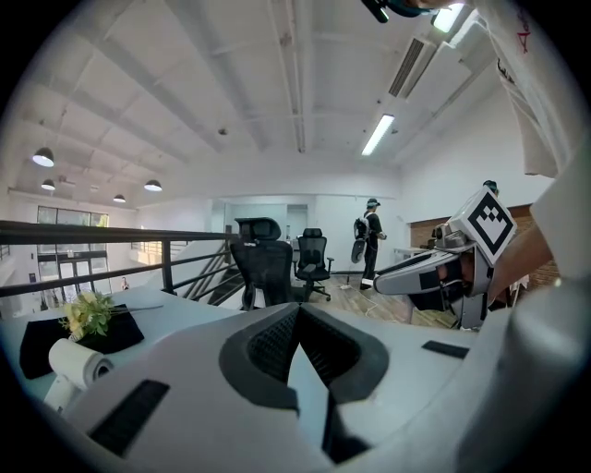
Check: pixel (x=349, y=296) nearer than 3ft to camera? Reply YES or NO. NO
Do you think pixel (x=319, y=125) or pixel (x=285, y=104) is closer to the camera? pixel (x=285, y=104)
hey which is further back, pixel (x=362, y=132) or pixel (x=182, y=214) pixel (x=182, y=214)
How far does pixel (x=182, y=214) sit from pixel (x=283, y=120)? 13.9ft
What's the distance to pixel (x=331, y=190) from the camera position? 11.8ft
